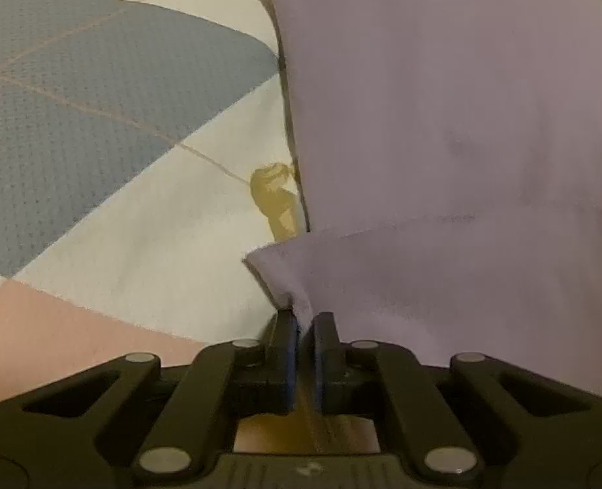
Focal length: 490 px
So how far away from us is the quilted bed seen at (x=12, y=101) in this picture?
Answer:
5.5 in, roughly.
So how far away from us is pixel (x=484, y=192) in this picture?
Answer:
8.0 in, roughly.
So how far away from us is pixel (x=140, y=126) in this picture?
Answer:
6.1 in, roughly.
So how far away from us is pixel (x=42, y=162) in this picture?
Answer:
5.4 in, roughly.
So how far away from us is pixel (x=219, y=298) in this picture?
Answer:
6.1 in, roughly.
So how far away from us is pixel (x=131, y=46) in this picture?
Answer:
6.4 in, roughly.
